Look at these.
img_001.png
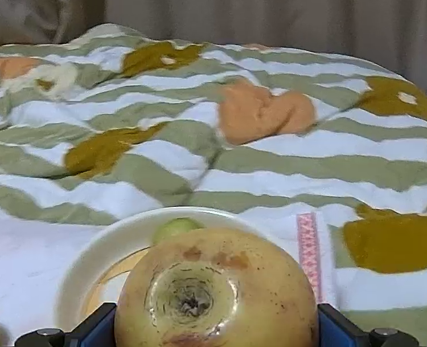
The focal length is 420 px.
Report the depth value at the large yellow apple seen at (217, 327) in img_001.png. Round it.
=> Approximately 0.10 metres.
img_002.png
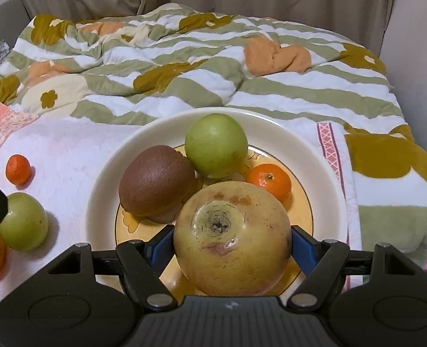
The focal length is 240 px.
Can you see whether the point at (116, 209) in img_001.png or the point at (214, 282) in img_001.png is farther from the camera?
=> The point at (116, 209) in img_001.png is farther.
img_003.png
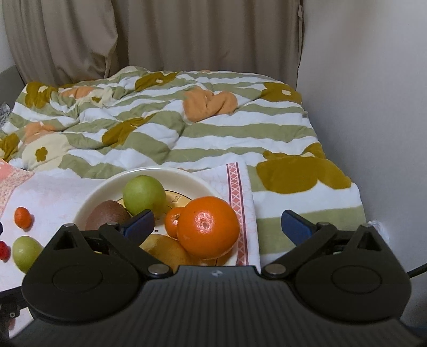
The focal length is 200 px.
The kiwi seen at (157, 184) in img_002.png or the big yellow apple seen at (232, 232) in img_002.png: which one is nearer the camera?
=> The closer one is the big yellow apple.
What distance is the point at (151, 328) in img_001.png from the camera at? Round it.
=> Approximately 0.10 metres.
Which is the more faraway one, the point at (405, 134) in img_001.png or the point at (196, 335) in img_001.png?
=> The point at (405, 134) in img_001.png lies farther out.
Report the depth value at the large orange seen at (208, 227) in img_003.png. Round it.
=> Approximately 0.16 metres.
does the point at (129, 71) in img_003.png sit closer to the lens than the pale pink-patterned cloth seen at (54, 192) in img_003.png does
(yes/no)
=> No
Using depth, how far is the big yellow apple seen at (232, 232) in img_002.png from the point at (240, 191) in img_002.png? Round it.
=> Somewhere around 0.02 metres.
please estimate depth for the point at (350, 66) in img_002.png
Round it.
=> Close to 0.67 metres.
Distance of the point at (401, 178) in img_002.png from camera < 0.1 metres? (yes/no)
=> No
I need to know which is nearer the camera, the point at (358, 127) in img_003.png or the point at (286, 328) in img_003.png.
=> The point at (286, 328) in img_003.png is nearer.
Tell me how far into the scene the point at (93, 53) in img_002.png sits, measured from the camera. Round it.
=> Roughly 0.78 metres from the viewpoint.
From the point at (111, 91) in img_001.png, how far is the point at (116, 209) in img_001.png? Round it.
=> My estimate is 0.47 metres.
